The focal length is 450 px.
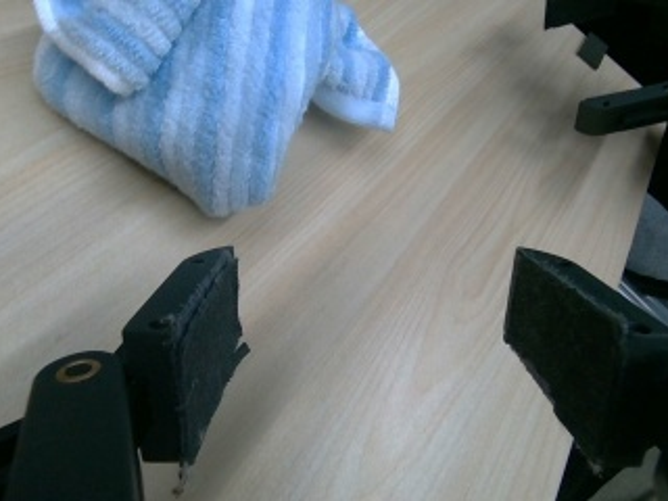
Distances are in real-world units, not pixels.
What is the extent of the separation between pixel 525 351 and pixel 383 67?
14.6cm

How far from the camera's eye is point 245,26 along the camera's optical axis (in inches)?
5.62

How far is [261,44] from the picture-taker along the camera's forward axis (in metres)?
0.144

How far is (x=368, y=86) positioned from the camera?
195 millimetres

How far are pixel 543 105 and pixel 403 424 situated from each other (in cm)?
24.8

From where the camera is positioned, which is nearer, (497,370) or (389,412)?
(389,412)

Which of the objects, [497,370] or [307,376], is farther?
[497,370]

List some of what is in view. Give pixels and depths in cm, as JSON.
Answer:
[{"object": "towel", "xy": [205, 94], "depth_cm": 14.3}]

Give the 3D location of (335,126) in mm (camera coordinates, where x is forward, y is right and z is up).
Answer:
(218, 0, 60)

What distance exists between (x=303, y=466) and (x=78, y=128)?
0.142 meters

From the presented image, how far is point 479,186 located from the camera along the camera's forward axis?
0.791ft

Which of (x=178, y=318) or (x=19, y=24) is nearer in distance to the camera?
(x=178, y=318)

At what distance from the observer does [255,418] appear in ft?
0.473

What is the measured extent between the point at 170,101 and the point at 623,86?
37.6 cm

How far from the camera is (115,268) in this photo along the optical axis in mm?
148

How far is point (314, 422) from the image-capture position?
0.494 feet

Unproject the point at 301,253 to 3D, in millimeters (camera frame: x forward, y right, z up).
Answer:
(178, -13, -1)

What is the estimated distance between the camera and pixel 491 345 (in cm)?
19.6
